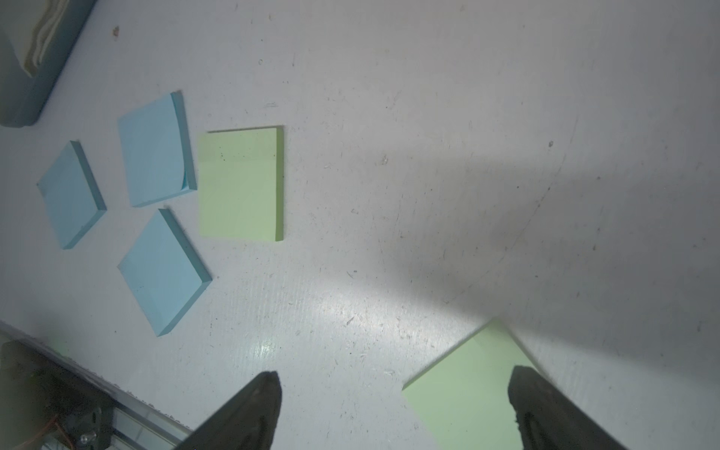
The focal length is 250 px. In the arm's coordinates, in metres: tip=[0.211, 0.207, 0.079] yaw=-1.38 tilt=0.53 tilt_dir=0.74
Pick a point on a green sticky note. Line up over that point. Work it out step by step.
Green sticky note: pixel (241, 155)
Spot straight below the gripper: (410, 316)
Offset right in the picture: about -0.134 m
Offset up in the picture: about 0.106 m
Picture right, in the arm's axes = (cos(yaw), sin(yaw)) = (cos(-1.38), sin(-1.38)) = (0.190, -0.982)
Picture up, in the arm's axes = (-sin(yaw), cos(yaw)) = (0.982, 0.190)
Move = offset right * picture right + offset up * picture up = -0.134 * (0.190, -0.982) + 0.106 * (0.982, 0.190) = (0.079, 0.152) m
Target = tip + move = (0.211, 0.207) + (0.079, 0.152) = (0.290, 0.359) m
Distance to move = sqrt(0.079^2 + 0.152^2) = 0.171 m
Lined up before the move (within 0.02 m)? 0.171 >= 0.02, so no
